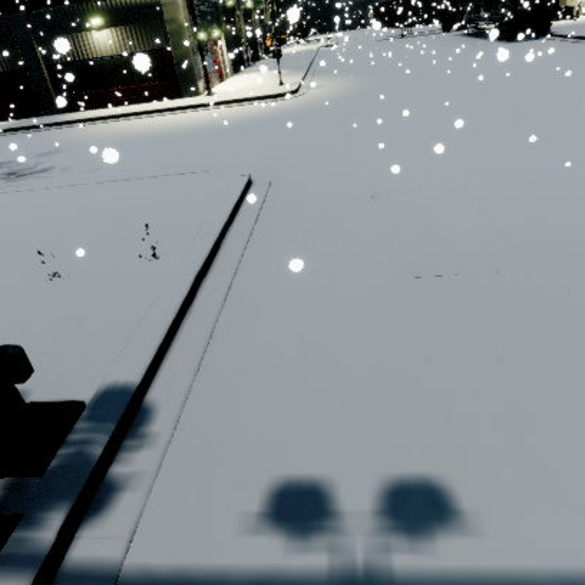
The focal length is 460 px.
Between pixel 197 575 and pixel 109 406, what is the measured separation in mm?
1614

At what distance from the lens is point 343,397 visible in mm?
4141

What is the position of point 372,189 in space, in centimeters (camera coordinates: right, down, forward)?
(151, -197, 859)

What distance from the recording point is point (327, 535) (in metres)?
3.11

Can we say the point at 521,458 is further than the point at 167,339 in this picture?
No

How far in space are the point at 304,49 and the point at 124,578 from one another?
173ft

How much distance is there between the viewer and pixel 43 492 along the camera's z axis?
336 centimetres

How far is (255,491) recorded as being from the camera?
348 cm

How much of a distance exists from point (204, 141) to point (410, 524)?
44.7ft

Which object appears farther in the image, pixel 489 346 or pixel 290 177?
pixel 290 177

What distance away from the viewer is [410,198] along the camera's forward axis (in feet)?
26.1

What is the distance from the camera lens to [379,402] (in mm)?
4042

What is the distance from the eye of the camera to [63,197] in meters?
10.0

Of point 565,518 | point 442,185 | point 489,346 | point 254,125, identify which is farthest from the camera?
point 254,125

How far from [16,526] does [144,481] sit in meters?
0.83

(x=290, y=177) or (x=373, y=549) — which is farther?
(x=290, y=177)

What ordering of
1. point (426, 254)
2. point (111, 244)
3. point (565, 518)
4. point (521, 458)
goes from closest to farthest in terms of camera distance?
point (565, 518)
point (521, 458)
point (426, 254)
point (111, 244)

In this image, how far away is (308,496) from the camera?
11.1 ft

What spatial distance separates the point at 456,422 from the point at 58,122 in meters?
23.8

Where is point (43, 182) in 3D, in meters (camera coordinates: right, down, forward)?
(-6.88, -3.07, 12.56)

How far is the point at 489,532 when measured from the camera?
9.84 feet

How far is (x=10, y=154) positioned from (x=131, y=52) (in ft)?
30.7

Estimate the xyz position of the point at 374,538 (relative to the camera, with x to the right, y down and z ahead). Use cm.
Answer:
(53, 157, 306)
